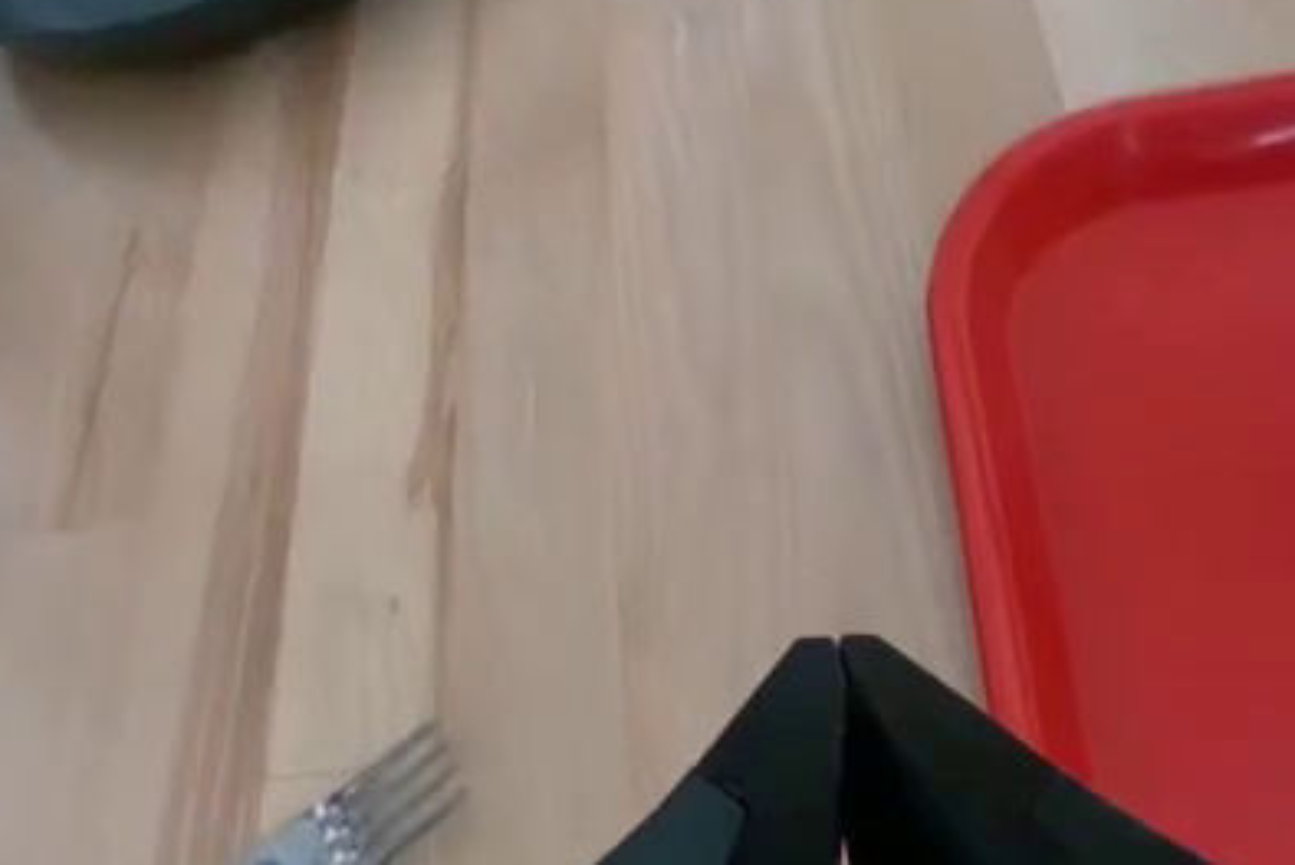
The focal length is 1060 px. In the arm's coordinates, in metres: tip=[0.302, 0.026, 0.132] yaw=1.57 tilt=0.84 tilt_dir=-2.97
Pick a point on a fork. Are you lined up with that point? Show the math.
Fork: pixel (340, 840)
Spot straight below the gripper: (894, 859)
Error right in the picture ≈ -0.132 m
Error up in the picture ≈ 0.006 m
Picture right, in the arm's axes = (cos(yaw), sin(yaw)) = (cos(1.57), sin(1.57)) = (0.001, 1.000)
Picture up, in the arm's axes = (-sin(yaw), cos(yaw)) = (-1.000, 0.001)
Move = error right * picture right + error up * picture up = -0.132 * (0.001, 1.000) + 0.006 * (-1.000, 0.001) = (-0.006, -0.132) m
Goal = tip + move = (0.302, 0.026) + (-0.006, -0.132) = (0.296, -0.106) m
Length of the move = sqrt((-0.006)^2 + (-0.132)^2) = 0.132 m
Lined up (within 0.02 m)? 0.132 >= 0.02, so no
